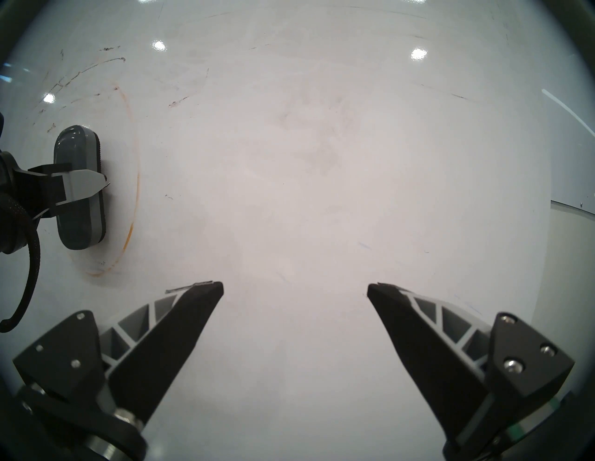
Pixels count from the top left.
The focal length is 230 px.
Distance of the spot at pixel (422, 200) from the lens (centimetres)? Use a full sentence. In camera coordinates, the spot at pixel (422, 200) has a depth of 21.0 cm.
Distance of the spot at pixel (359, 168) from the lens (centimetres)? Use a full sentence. Looking through the camera, the spot at pixel (359, 168) is about 21.2 cm away.
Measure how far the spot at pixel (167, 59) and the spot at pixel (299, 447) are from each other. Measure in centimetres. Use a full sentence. The spot at pixel (167, 59) and the spot at pixel (299, 447) sit about 47.6 cm from each other.
